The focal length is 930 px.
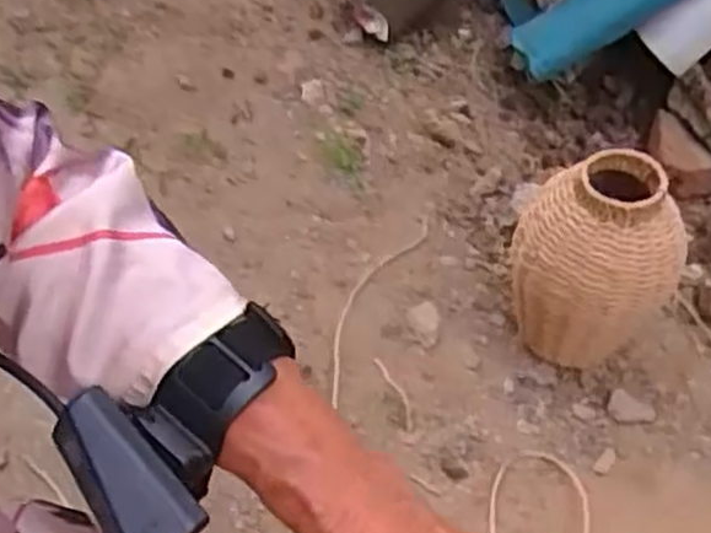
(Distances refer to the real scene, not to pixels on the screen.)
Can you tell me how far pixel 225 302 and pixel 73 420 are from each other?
0.074m

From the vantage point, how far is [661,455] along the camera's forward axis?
102.5 cm

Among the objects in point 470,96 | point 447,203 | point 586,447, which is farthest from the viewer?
point 470,96

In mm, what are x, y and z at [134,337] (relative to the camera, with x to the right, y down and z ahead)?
(-86, 27, 360)

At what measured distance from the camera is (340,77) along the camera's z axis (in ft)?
4.710

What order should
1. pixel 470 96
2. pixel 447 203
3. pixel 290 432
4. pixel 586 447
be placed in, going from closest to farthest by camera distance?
pixel 290 432 < pixel 586 447 < pixel 447 203 < pixel 470 96

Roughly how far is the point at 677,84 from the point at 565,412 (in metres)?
0.542

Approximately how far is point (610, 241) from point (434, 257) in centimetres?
33.0

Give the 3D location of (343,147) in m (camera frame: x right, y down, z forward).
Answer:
(-0.017, -0.167, 1.318)

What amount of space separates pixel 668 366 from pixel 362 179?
0.469m

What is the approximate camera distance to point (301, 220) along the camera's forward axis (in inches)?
49.19

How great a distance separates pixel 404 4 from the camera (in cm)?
141.0

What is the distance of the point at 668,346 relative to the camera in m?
1.106

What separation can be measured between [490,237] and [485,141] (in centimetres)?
21.3

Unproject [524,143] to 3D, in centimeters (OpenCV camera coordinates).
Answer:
(24.5, -17.8, 134.3)

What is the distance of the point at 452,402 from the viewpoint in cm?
105.3

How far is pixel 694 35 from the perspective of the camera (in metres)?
1.258

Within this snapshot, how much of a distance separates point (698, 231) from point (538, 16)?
0.411 m

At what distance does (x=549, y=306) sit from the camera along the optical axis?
96.6 cm

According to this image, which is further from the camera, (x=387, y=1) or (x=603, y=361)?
(x=387, y=1)

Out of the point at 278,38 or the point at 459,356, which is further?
the point at 278,38

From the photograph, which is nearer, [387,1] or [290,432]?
[290,432]

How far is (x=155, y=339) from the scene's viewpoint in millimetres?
359
